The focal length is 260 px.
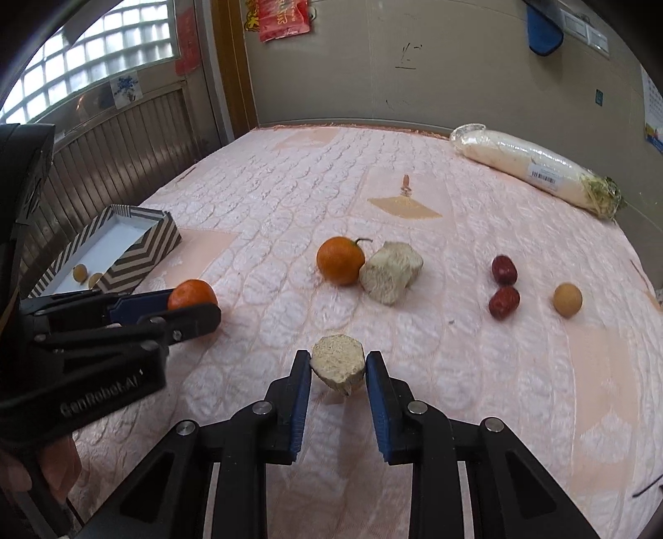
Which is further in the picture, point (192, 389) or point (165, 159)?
point (165, 159)

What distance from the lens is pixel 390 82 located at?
47.8cm

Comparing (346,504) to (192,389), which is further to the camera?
(192,389)

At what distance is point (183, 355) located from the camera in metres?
0.148

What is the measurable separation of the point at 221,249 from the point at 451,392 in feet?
0.705

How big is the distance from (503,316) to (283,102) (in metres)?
0.803

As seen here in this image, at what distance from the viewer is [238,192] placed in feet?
0.967

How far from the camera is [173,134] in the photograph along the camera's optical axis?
459 mm

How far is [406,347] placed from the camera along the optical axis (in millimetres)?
144

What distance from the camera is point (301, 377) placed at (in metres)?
0.095

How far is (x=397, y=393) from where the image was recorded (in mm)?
86

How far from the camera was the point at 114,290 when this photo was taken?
17.0 cm

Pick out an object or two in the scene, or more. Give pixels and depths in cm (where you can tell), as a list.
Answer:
- larger pale chunk (391, 272): 14.9 cm
- stemmed tangerine (339, 260): 16.3 cm
- tan round fruit (567, 299)

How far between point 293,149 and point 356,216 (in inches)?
9.94

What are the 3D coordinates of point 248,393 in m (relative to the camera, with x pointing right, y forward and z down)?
(-0.048, 0.131, 0.056)

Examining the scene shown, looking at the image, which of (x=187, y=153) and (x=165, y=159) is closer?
(x=165, y=159)

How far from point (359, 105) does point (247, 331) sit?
0.685 metres

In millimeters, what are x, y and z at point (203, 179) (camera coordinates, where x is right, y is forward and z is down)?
(-214, 351, -190)
